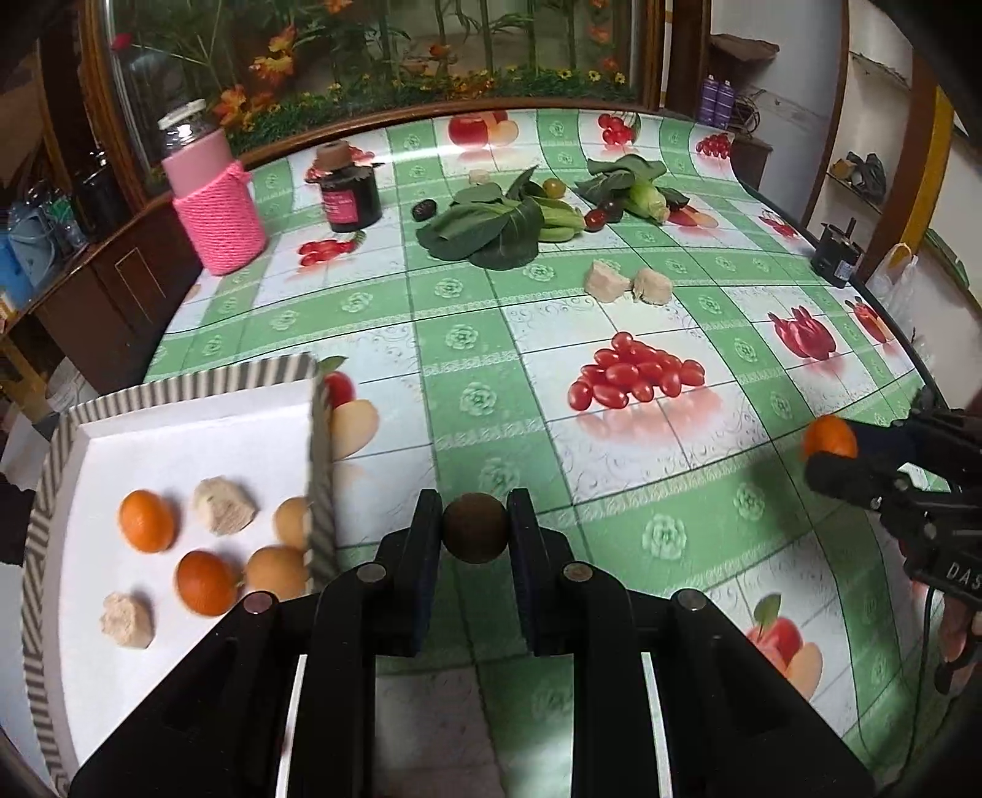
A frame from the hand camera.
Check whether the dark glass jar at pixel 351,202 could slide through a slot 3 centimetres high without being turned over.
No.
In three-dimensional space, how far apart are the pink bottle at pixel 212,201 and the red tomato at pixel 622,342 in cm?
36.4
